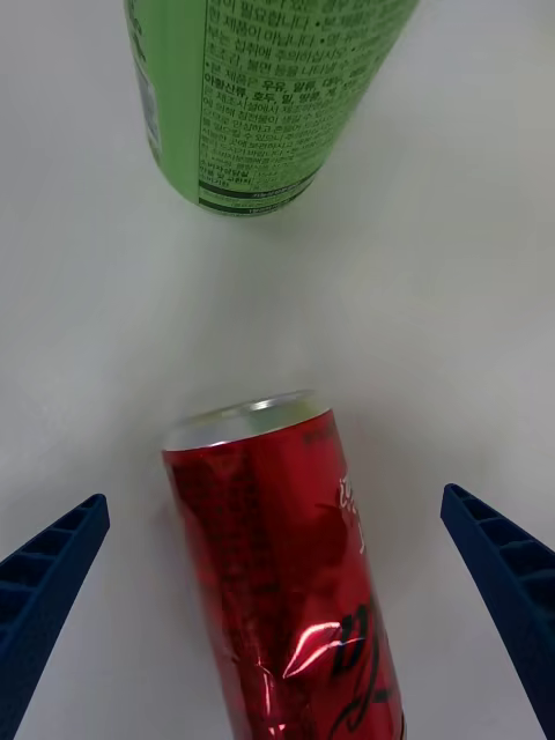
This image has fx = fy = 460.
<question>the depth at the spot at x=127, y=429?</question>
<answer>159 mm.</answer>
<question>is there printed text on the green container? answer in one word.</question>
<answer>yes</answer>
<question>Of the red can at pixel x=285, y=567 and the spot at x=222, y=9, which is a longer way from the camera?</question>
<answer>The red can at pixel x=285, y=567.</answer>
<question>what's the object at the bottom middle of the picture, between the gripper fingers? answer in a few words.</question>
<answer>a red soda can</answer>
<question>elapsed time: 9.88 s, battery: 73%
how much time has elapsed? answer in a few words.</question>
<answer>9.88 s</answer>
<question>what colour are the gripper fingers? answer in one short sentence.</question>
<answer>the gripper fingers are dark blue.</answer>
